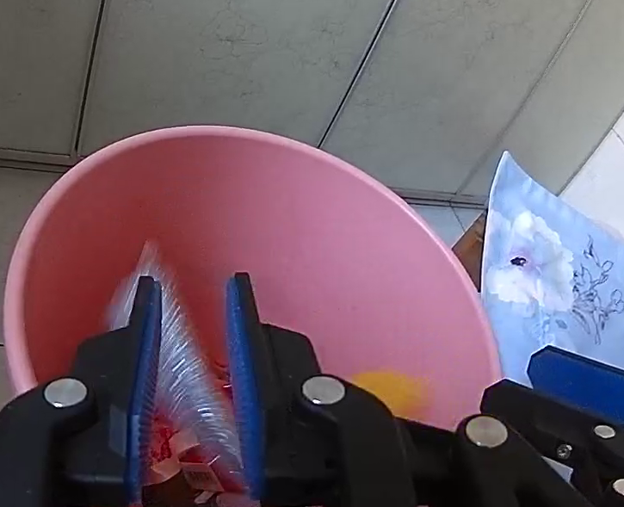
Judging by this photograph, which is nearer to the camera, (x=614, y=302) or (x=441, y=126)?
(x=614, y=302)

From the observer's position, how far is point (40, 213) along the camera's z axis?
0.185 metres

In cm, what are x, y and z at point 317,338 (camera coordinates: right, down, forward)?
(0.5, 5.6, 34.9)

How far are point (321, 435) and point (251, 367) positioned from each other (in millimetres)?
19

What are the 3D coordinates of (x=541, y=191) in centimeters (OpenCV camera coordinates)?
(17.3, -3.8, 36.9)

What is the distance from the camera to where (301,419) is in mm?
83

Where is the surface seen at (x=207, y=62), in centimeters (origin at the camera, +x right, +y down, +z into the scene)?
(-14.1, -26.6, 69.5)

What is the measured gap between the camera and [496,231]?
33.3cm

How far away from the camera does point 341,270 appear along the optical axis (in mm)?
321

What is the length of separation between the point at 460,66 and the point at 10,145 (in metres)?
0.750

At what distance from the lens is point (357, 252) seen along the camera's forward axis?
0.312m

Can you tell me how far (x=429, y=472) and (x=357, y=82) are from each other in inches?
31.02

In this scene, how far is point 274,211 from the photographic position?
12.10 inches

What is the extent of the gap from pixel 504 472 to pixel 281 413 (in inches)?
1.46

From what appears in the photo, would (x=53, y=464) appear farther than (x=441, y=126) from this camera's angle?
No

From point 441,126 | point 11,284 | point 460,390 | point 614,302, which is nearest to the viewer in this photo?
point 11,284

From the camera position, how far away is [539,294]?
0.305 meters

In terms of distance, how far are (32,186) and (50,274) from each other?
654 millimetres

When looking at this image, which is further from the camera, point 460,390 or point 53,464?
point 460,390

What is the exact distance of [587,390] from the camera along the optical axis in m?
0.180

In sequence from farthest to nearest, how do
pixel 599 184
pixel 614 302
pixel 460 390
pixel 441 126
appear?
pixel 599 184, pixel 441 126, pixel 614 302, pixel 460 390

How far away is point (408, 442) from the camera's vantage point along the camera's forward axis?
84 mm

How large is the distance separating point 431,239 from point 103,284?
0.580 feet
